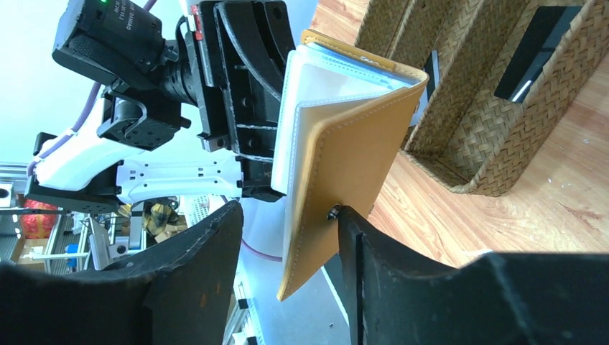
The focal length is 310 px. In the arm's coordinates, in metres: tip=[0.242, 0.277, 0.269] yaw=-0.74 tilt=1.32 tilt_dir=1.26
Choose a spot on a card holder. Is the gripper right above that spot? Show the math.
Card holder: at (350, 126)
Where the gripper would land: (536, 219)
Gap right in the image ≈ 0.046 m, after correcting for the viewing angle (in raw pixels, the point is left of the landing spot)
Gap up in the image ≈ 0.027 m
Image right, in the arm's axes = (cos(yaw), sin(yaw)) = (cos(-0.74), sin(-0.74)) = (0.738, -0.674)
Image up, in the arm's axes = (-sin(yaw), cos(yaw)) = (0.674, 0.738)
Move = gap right * image right + gap up * image up = 0.046 * (0.738, -0.674) + 0.027 * (0.674, 0.738) = (0.052, -0.011) m
New position = tip + move = (0.242, 0.277) + (0.052, -0.011) = (0.294, 0.266) m
Length of the move = sqrt(0.052^2 + (-0.011)^2) = 0.053 m
Lined up (within 0.02 m)? 0.053 >= 0.02, so no
